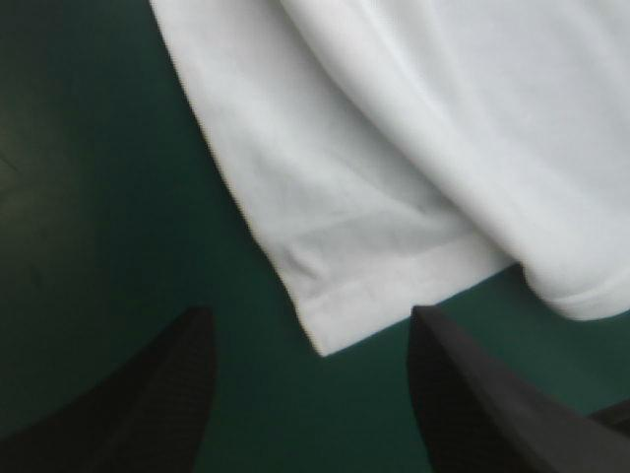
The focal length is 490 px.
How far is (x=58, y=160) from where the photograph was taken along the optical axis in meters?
0.158

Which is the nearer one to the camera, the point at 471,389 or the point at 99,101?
the point at 471,389

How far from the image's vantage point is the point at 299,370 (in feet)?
0.678

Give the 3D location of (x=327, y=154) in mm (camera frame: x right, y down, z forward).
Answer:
(6, -21, 174)

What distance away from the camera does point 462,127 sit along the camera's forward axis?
0.180 metres

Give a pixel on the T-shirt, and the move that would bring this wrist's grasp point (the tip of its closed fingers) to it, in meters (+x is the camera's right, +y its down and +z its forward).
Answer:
(394,148), offset (0.029, -0.055, 0.059)

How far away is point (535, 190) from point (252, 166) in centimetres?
11.4

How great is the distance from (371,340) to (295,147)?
93 millimetres

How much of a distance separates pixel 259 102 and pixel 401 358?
127mm

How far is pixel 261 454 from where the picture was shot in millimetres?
217

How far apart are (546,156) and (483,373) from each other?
0.444 ft

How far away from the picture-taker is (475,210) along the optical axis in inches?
7.32

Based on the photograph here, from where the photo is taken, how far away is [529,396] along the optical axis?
0.078m

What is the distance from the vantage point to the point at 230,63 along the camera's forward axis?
156 millimetres

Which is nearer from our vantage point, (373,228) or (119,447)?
(119,447)

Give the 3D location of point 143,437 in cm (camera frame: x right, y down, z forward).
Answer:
(-2.5, 3.3, 7.3)

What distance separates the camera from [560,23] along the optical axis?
0.174 metres
